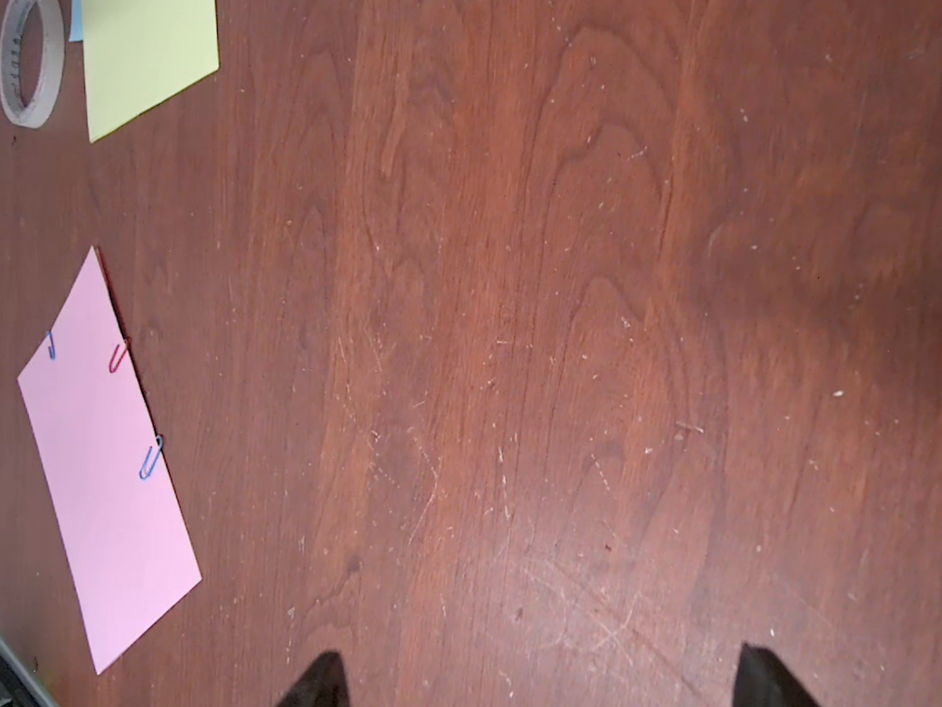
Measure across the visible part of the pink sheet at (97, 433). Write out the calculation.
True span ≈ 20.1 cm
Opposite edges: (63, 307), (149, 626)
Span in the image = √((149 − 63)² + (626 − 307)²) = 330 px
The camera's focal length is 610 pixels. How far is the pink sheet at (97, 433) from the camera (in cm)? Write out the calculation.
Depth = focal length × true span / span in the image = 610 × 20.1 / 330 = 37.2 cm
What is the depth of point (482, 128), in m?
0.215
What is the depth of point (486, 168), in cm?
21.4
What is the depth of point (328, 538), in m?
0.263
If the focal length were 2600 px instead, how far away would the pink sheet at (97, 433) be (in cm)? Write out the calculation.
Depth = focal length × true span / span in the image = 2600 × 20.1 / 330 = 158.4 cm
